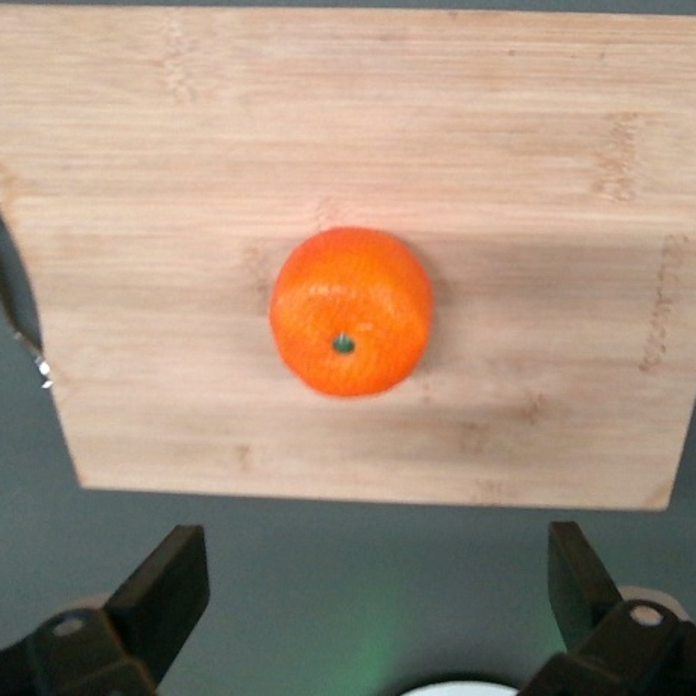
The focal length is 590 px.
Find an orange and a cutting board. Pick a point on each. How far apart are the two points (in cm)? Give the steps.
Orange: pixel (349, 314), depth ≈ 21.9 cm
Cutting board: pixel (557, 159), depth ≈ 24.4 cm
Gap across the image ≈ 10.7 cm
Depth gap = 24.4 − 21.9 = 2.5 cm
Distance = √(gap across the image² + depth gap²) = √(10.7² + 2.5²) = 11.0 cm
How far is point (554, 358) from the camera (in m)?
0.283
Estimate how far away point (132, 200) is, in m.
0.258
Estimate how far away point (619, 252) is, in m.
0.260
